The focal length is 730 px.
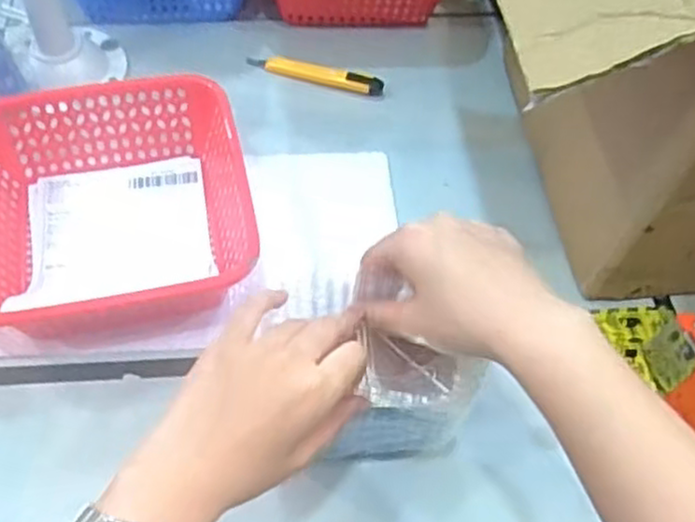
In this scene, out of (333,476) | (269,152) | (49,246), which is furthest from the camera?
(269,152)

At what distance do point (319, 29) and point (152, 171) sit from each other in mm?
272

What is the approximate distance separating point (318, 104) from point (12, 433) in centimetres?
41.9

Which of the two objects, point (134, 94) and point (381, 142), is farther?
point (381, 142)

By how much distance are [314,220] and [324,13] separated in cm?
26.3

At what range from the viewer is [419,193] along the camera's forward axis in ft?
2.27

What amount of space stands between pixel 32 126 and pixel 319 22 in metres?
0.34

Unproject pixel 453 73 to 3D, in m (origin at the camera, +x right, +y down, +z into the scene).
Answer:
(0.112, -0.199, 0.786)

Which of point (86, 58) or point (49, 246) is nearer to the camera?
point (49, 246)

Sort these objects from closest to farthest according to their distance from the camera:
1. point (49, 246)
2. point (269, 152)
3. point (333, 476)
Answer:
point (333, 476) → point (49, 246) → point (269, 152)

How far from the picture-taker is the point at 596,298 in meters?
0.62

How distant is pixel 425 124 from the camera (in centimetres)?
73.9

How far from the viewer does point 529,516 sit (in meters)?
0.52

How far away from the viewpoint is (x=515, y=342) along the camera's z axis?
35.7cm

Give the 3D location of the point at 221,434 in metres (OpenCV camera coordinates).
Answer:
(-0.059, 0.082, 0.344)

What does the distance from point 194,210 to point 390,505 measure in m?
0.31

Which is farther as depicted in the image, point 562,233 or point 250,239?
point 562,233

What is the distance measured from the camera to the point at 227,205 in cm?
61.7

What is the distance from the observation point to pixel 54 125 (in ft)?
2.09

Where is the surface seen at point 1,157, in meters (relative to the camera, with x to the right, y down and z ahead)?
(-0.300, -0.090, 0.624)

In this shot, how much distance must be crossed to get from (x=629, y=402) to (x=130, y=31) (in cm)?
67.3

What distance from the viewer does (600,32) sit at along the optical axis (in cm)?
42.9

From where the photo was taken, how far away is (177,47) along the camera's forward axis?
0.79 m
